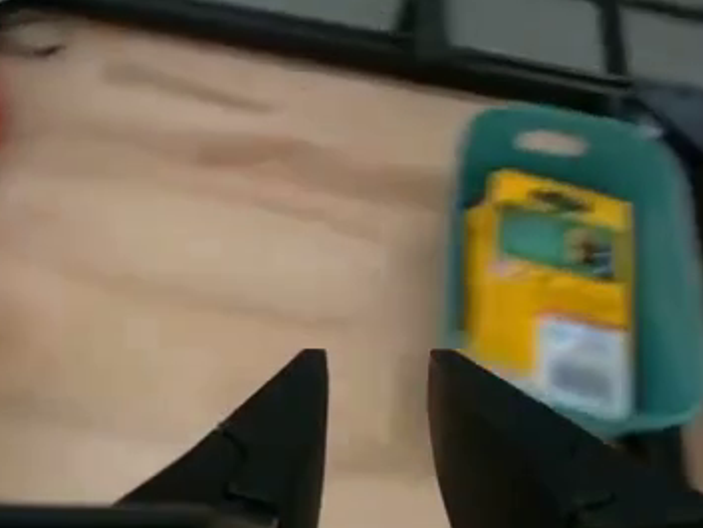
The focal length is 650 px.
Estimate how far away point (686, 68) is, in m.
1.700
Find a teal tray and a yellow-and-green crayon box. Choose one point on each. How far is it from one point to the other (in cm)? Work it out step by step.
Teal tray: pixel (670, 281), depth ≈ 28.6 cm
Yellow-and-green crayon box: pixel (546, 285), depth ≈ 29.6 cm
Gap across the image ≈ 5.2 cm
Depth gap = 29.6 - 28.6 = 1.0 cm
Total distance = √(gap across the image² + depth gap²) = √(5.2² + 1.0²) = 5.3 cm
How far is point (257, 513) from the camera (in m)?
0.058
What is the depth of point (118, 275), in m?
0.318
